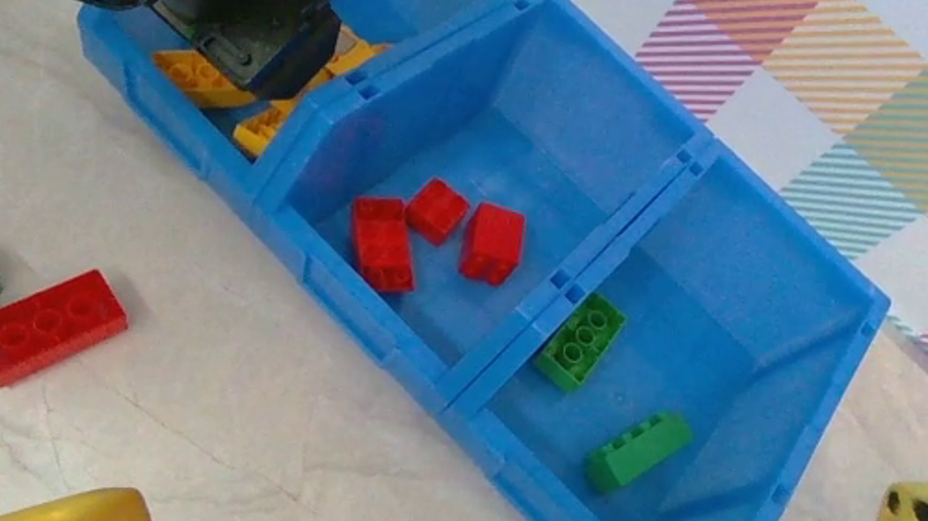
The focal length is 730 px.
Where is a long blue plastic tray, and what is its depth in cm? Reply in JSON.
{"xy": [501, 93], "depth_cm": 54.9}
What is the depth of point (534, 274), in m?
0.51
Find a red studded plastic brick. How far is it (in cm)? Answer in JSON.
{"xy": [30, 335], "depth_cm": 35.9}
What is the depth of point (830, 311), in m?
0.47
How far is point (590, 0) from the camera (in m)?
0.66
